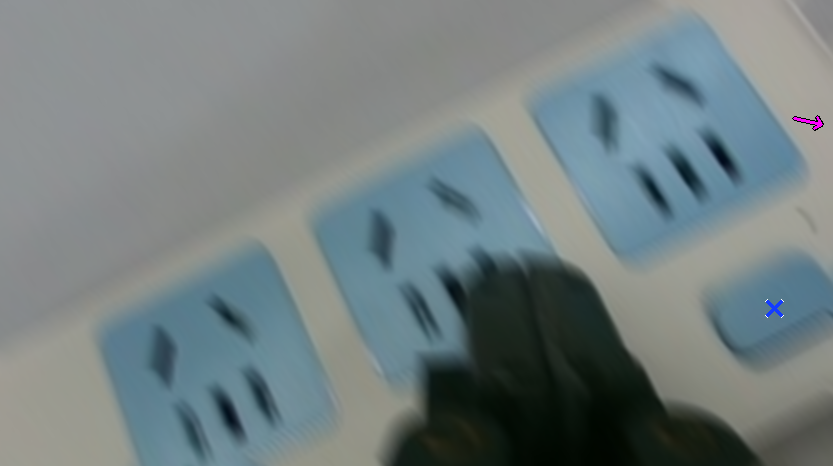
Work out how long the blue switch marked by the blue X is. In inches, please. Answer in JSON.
{"value_in": 0.8}
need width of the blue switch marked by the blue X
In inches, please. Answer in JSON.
{"value_in": 0.5}
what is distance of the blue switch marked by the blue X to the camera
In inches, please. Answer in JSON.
{"value_in": 4.4}
